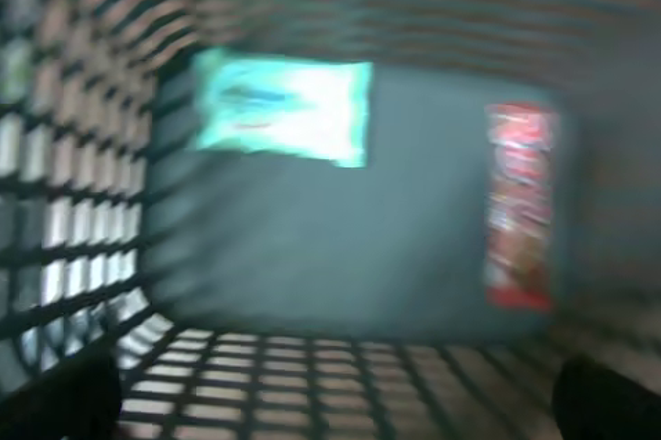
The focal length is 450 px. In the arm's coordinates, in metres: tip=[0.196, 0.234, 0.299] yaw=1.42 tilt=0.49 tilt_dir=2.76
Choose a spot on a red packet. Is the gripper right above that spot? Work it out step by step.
Red packet: at (517, 277)
Spot straight below the gripper: (288, 267)
Error right in the picture ~ 0.199 m
Error up in the picture ~ -0.007 m
Picture right, in the arm's axes = (cos(yaw), sin(yaw)) = (cos(1.42), sin(1.42)) = (0.150, 0.989)
Picture up, in the arm's axes = (-sin(yaw), cos(yaw)) = (-0.989, 0.150)
Move = error right * picture right + error up * picture up = 0.199 * (0.150, 0.989) + (-0.007) * (-0.989, 0.150) = (0.037, 0.196) m
New position = tip + move = (0.196, 0.234) + (0.037, 0.196) = (0.233, 0.430) m
Length of the move = sqrt(0.037**2 + 0.196**2) = 0.199 m
Lined up (within 0.02 m)? 0.199 >= 0.02, so no
